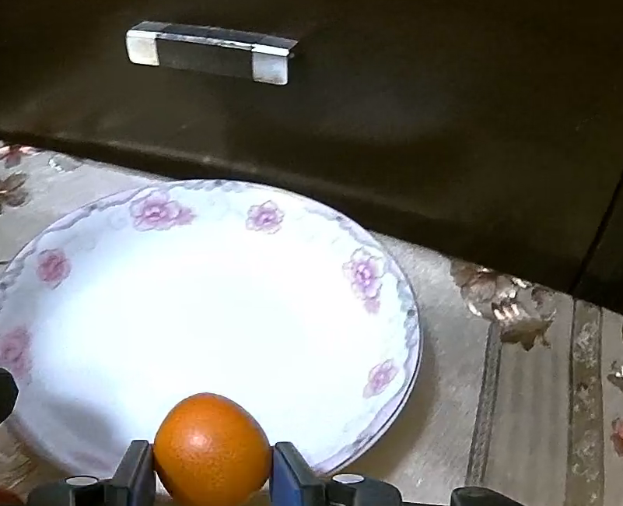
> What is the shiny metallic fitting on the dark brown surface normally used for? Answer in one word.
Opening
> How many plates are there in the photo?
There is one plate.
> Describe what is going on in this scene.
A gripper is holding an orange fruit at the edge of a white plate decorated with pink flowers. The plate rests on a patterned, floral cloth. Behind it is a dark brown surface with a shiny metallic handle.
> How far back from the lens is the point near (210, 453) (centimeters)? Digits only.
12.2
